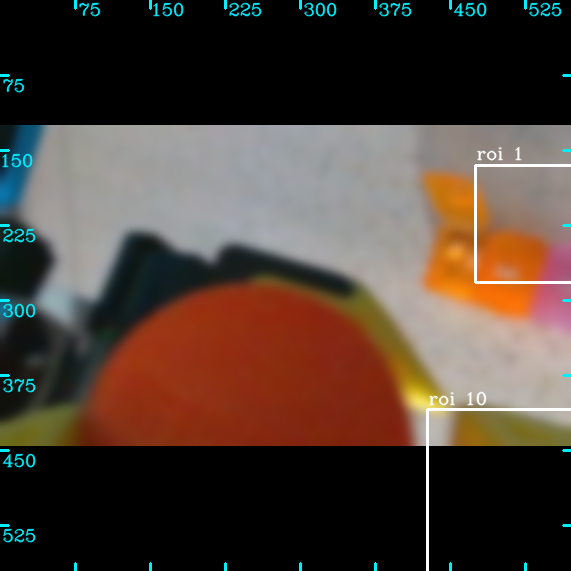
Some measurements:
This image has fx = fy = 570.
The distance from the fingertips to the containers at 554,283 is 22 centimeters.
